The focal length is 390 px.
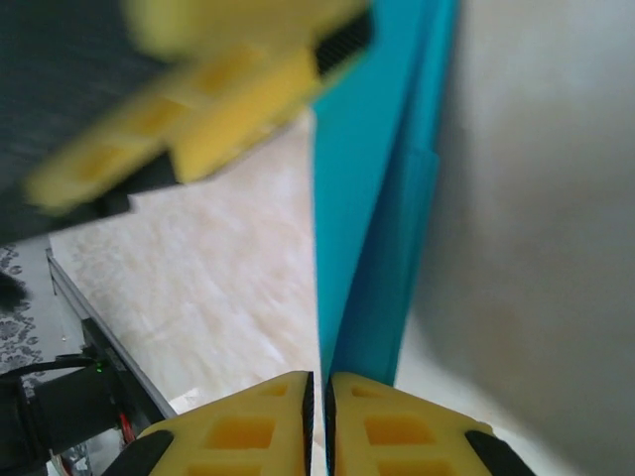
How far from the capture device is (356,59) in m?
0.093

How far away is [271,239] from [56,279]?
0.562 metres

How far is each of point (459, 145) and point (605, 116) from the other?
2.7 centimetres

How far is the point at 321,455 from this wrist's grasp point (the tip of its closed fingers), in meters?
0.073

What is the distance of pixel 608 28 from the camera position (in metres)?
0.063

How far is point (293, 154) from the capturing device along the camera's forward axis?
12.7 cm

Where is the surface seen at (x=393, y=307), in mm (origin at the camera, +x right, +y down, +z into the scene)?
(19, 16, 96)

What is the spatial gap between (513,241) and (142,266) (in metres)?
0.242

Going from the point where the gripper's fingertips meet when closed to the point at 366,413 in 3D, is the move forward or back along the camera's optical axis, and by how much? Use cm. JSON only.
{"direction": "back", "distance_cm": 2.4}

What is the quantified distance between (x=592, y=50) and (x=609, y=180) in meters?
0.022

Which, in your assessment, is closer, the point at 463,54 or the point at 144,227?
the point at 463,54

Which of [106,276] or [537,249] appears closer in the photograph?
[537,249]

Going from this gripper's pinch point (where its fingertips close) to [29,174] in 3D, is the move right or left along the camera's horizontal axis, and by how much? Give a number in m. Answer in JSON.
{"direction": "left", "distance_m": 0.033}

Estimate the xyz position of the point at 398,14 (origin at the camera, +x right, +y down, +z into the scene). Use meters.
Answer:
(0.018, -0.050, 0.085)

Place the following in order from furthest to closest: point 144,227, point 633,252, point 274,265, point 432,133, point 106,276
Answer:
1. point 106,276
2. point 144,227
3. point 274,265
4. point 432,133
5. point 633,252

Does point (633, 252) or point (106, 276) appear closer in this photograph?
point (633, 252)

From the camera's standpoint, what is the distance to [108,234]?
12.16 inches

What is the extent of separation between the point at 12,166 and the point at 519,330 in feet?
0.302

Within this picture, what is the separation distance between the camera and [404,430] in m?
0.070

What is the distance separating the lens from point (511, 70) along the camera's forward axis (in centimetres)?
7.5

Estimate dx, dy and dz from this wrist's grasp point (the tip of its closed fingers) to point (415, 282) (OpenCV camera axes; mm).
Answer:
(24, -25, 7)

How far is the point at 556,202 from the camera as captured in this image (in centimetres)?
7.4

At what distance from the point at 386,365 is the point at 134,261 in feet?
0.752

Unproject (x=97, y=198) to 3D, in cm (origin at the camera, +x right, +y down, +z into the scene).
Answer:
(-5.9, -1.2, 10.3)

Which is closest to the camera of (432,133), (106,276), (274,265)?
(432,133)

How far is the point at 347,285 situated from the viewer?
0.097m

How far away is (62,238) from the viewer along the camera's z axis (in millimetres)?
464
